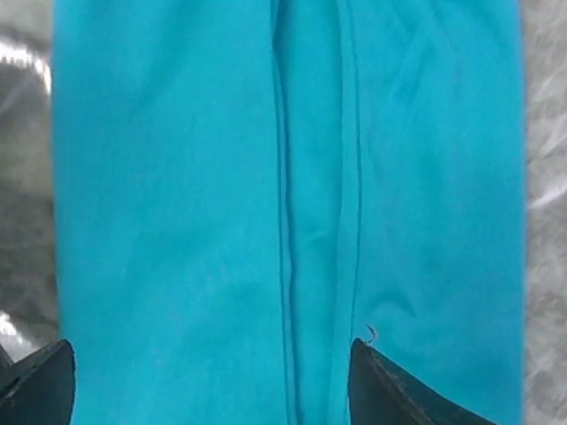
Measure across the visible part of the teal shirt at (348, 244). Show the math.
Real size ≈ 22.6 cm
Edges: (57, 248), (523, 242)
Size in pixels = √((523 − 57)² + (248 − 242)²) = 466 px
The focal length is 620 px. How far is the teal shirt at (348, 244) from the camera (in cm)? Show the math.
Depth = focal length × real size ÷ size in pixels = 620 × 22.6 ÷ 466 = 30.1 cm
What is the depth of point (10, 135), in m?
0.306
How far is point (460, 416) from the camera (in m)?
0.098
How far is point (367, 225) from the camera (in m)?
0.296
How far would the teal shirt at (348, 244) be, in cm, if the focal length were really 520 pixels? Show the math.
Depth = focal length × real size ÷ size in pixels = 520 × 22.6 ÷ 466 = 25.2 cm
